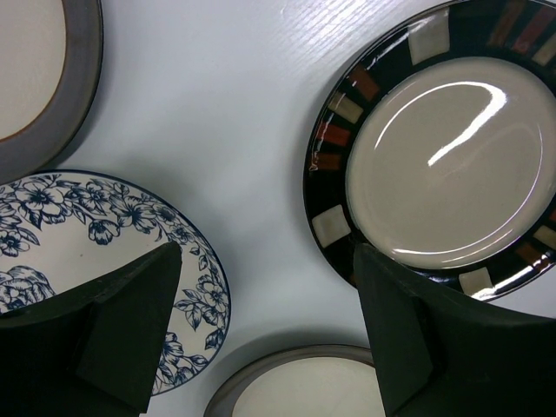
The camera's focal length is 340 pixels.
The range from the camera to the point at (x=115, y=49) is 22 centimetres.
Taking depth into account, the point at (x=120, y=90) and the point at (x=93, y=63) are 3 centimetres apart.
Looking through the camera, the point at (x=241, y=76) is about 23 centimetres away.
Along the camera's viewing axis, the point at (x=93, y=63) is 20 centimetres out.
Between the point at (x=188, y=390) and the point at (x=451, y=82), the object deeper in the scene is the point at (x=188, y=390).
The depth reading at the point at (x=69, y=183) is 24 centimetres.
